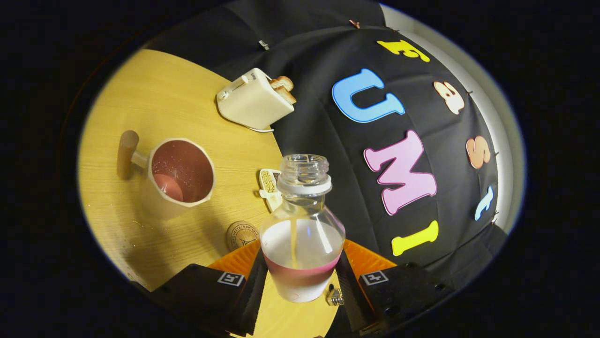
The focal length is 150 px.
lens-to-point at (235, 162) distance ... 364 millimetres
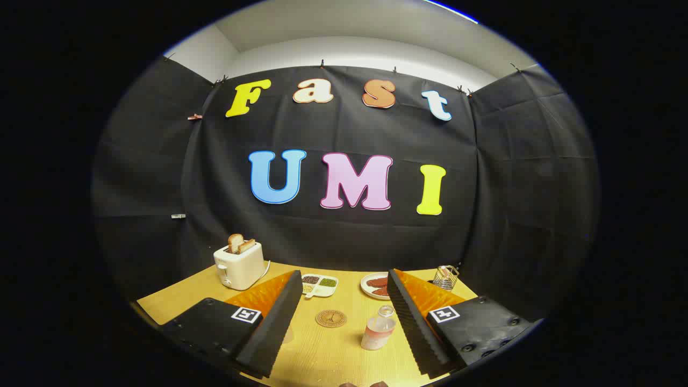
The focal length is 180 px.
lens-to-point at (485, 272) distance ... 771 millimetres
